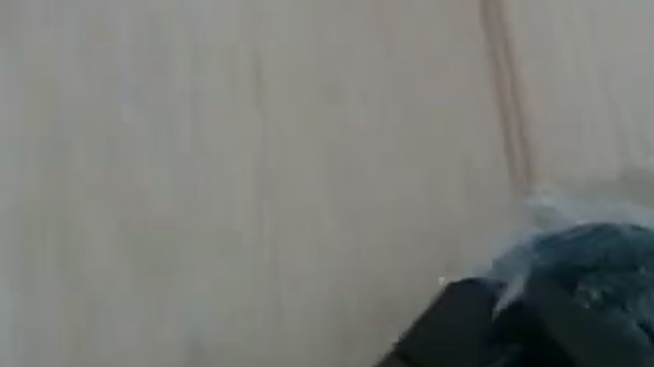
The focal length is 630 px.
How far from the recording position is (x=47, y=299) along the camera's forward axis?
12.4cm

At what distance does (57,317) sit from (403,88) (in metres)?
0.08

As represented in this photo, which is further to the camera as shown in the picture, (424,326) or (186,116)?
(186,116)

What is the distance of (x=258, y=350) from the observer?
0.12 m

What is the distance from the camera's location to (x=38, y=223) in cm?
12.5

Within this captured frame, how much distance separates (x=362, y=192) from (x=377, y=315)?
2.2 cm

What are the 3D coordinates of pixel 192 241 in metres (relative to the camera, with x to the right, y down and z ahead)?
(-0.024, 0.011, 0.123)

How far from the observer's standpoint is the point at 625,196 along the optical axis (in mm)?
108

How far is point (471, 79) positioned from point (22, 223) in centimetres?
8.7

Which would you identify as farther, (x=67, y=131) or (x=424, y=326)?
(x=67, y=131)

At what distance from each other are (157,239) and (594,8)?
0.10 meters

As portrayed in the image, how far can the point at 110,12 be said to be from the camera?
13.3cm

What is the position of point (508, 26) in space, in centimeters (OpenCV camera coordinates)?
(3.7, -3.2, 12.4)

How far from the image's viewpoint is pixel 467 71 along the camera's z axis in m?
0.12

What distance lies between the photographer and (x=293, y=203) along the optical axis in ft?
0.39

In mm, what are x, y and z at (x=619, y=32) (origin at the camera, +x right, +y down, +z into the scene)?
(60, -31, 121)

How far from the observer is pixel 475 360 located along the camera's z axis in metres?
0.07

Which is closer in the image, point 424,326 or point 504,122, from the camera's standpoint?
point 424,326

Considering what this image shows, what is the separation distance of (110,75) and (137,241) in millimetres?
33

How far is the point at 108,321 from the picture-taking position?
12.1 cm
